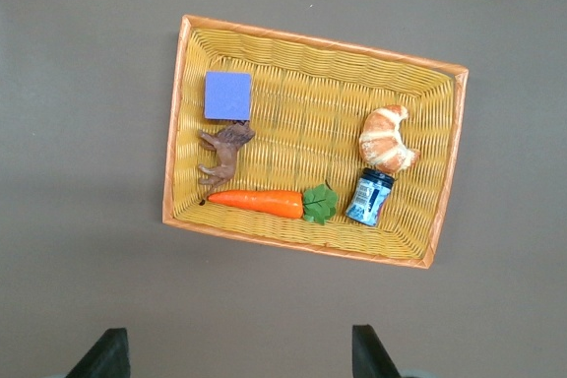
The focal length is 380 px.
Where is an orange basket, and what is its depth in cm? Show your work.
Location: (187, 134)
Edges: (170, 119), (452, 170)
Apparent size = √((452 - 170)² + (170 - 119)²) = 287 px
Actual size ≈ 39.2 cm
Depth = focal length · actual size / apparent size = 380 · 39.2 / 287 = 51.9 cm
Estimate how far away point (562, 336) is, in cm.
62.6
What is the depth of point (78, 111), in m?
0.571
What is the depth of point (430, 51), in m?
0.568
